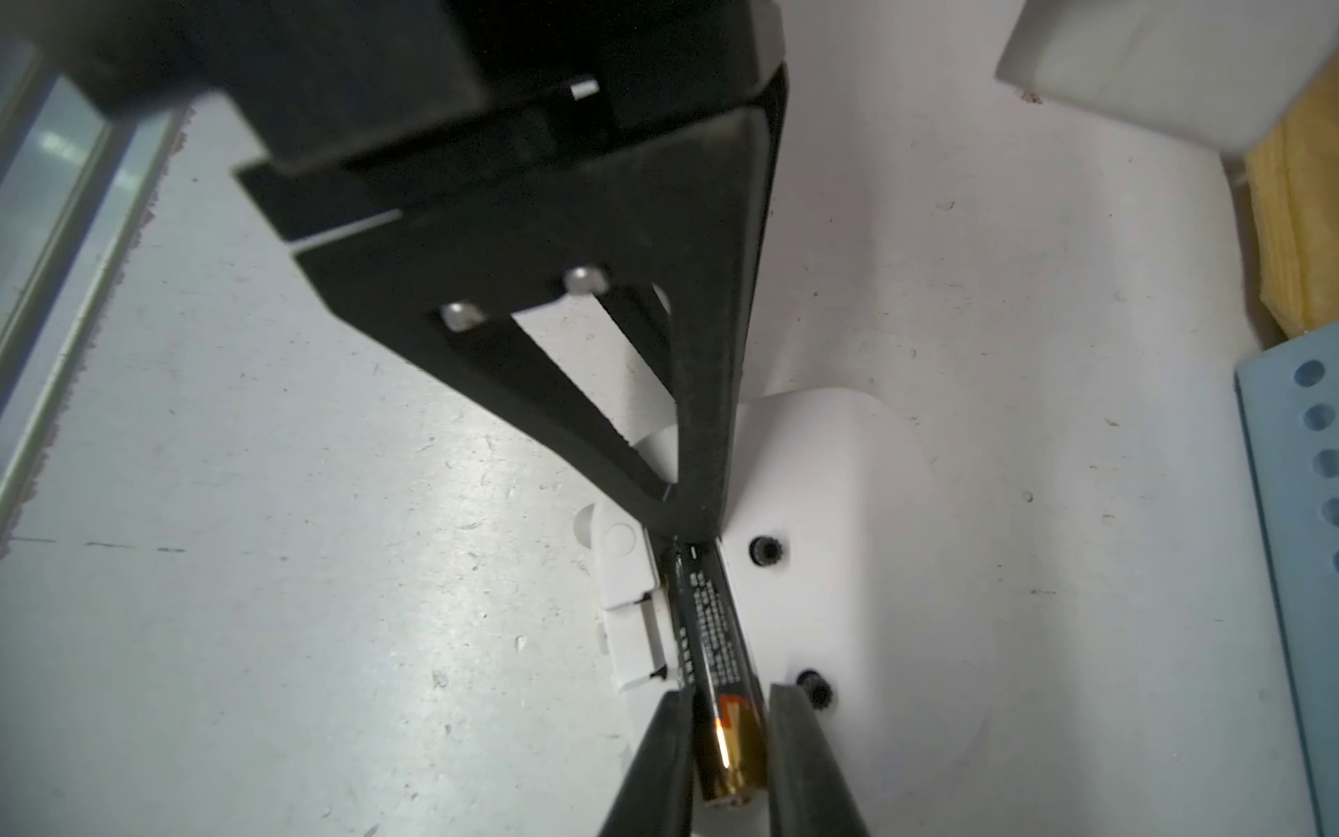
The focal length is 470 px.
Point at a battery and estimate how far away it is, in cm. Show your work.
Position in the image: (713, 658)
Edges: (682, 678), (750, 666)
Size in pixels = sqrt((750 - 682)^2 + (678 - 666)^2) = 69 px
Physical size ≈ 1.5 cm
Depth = focal length * physical size / size in pixels = 470 * 1.5 / 69 = 10.2 cm
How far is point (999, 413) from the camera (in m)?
0.172
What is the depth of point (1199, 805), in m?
0.143
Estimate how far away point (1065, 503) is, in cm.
16.5
